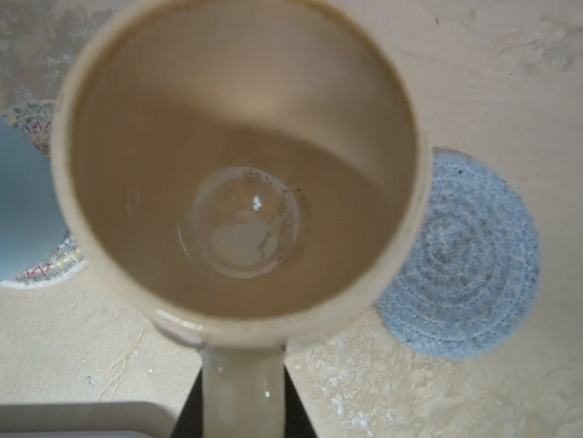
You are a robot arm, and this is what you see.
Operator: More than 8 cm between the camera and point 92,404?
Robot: Yes
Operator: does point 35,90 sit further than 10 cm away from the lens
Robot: Yes
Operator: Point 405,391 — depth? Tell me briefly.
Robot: It's roughly 18.5 cm from the lens.
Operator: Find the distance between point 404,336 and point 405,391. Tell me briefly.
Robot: Somewhere around 3.0 cm.
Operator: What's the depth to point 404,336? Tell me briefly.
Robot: The camera is 18.2 cm from point 404,336.
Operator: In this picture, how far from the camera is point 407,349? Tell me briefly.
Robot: It's about 18.7 cm away.
